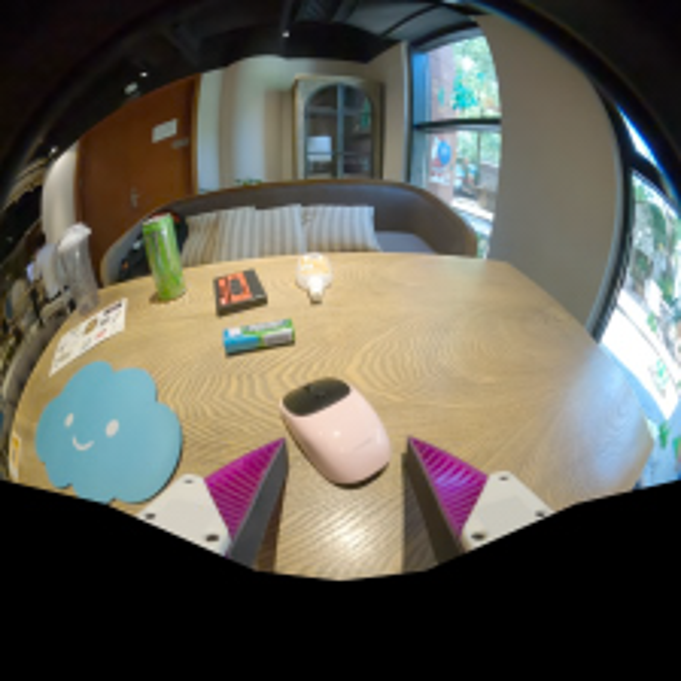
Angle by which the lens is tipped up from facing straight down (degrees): 52 degrees
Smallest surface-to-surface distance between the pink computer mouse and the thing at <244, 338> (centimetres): 8.6 centimeters
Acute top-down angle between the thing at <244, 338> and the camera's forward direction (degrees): 71 degrees
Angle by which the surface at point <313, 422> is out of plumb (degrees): 75 degrees
